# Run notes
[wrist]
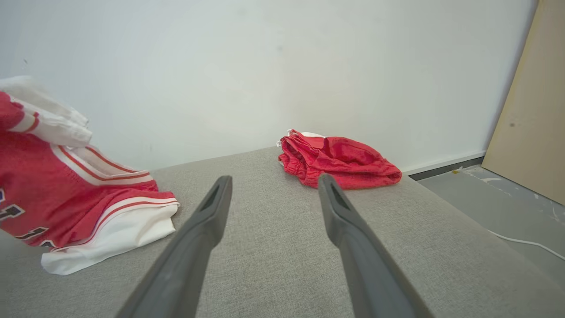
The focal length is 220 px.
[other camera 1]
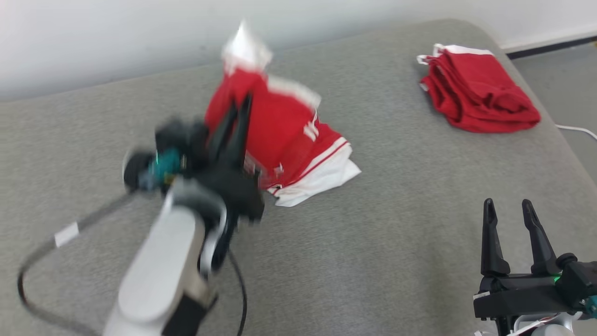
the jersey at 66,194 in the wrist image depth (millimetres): 217
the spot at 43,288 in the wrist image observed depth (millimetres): 202
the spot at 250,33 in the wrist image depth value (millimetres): 519
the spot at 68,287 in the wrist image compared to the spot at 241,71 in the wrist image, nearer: spot at 68,287 in the wrist image
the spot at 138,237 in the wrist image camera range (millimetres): 231
